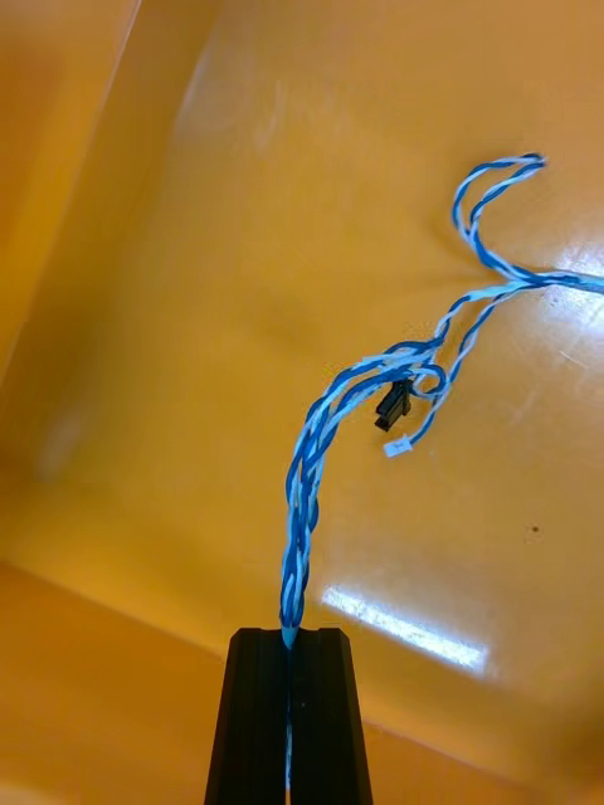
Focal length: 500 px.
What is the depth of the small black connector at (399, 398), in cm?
16.1
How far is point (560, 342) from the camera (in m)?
0.154
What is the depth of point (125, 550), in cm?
18.8
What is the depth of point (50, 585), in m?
0.195
